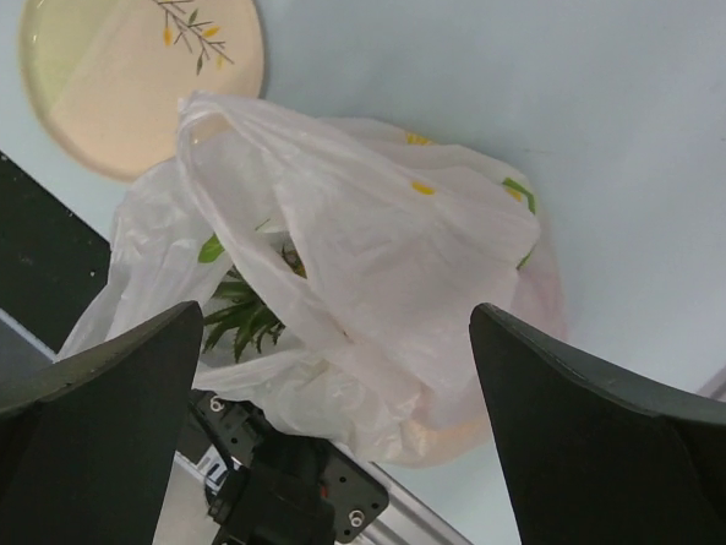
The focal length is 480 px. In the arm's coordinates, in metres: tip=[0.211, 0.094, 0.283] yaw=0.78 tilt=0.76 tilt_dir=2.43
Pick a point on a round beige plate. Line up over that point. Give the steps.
Round beige plate: pixel (89, 67)
Spot straight below the gripper: (348, 270)
Error right in the picture ≈ -0.231 m
Error up in the picture ≈ 0.141 m
Picture right, in the arm's axes = (cos(yaw), sin(yaw)) = (cos(0.78), sin(0.78)) = (0.711, 0.703)
Picture up, in the arm's axes = (-sin(yaw), cos(yaw)) = (-0.703, 0.711)
Move = error right × picture right + error up × picture up = -0.231 × (0.711, 0.703) + 0.141 × (-0.703, 0.711) = (-0.263, -0.062) m
New position = tip + move = (0.211, 0.094) + (-0.263, -0.062) = (-0.052, 0.032) m
Distance to move = √((-0.263)² + (-0.062)²) = 0.270 m
Lined up already (within 0.02 m)? 0.270 ≥ 0.02, so no
